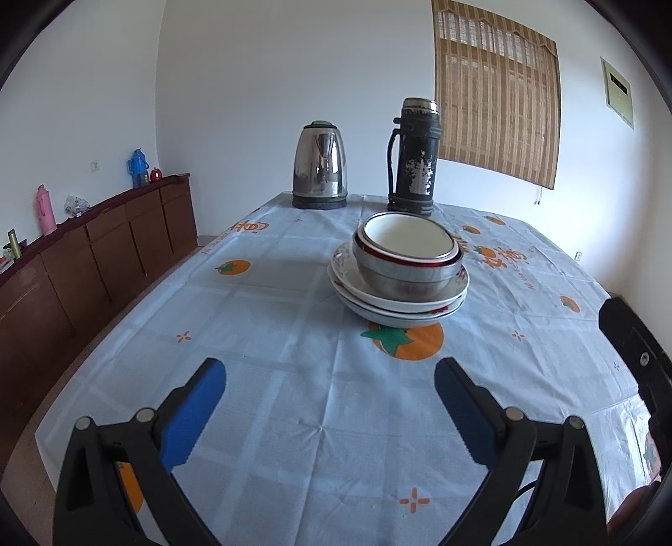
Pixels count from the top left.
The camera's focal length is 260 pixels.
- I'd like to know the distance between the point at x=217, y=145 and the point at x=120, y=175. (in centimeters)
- About 99.5 centimeters
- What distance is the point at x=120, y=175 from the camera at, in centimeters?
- About 161.5 centimeters
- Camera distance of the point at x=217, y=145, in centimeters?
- About 187.3 centimeters
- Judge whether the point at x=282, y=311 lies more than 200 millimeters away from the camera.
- Yes
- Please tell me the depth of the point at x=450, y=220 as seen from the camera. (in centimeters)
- About 66.2 centimeters
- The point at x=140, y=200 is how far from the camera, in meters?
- About 1.546 meters
